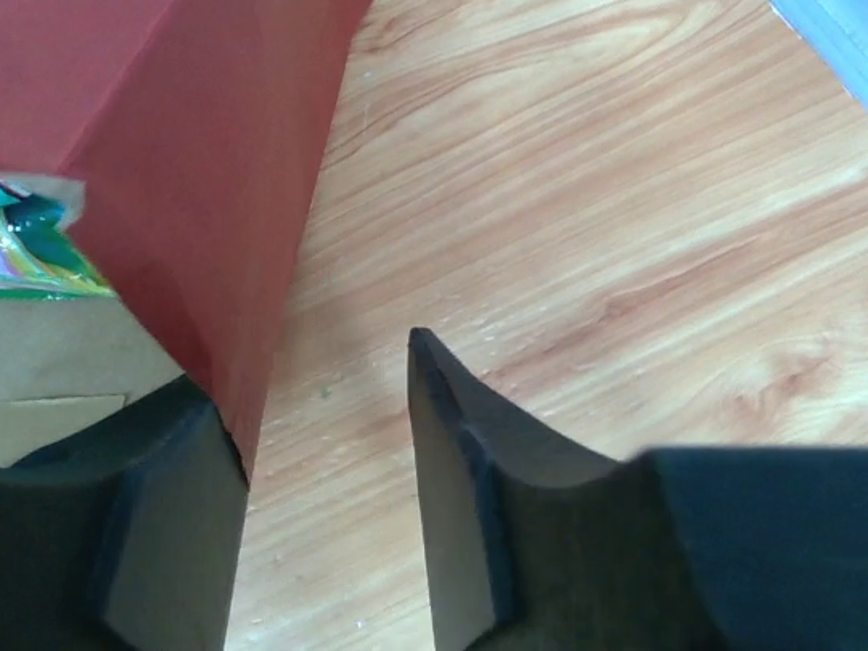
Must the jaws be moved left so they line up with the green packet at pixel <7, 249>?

yes

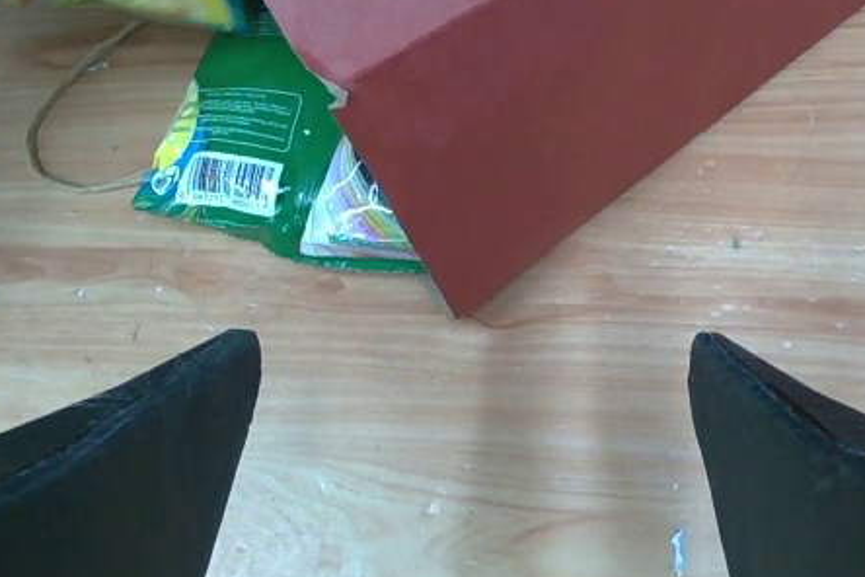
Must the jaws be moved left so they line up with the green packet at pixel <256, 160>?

yes

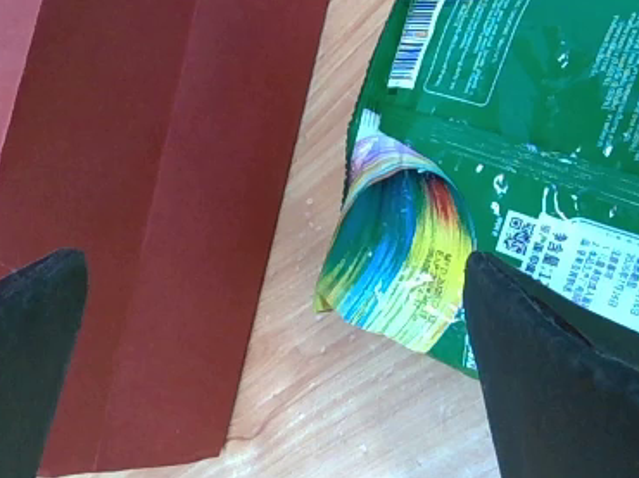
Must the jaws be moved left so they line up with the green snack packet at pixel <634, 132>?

no

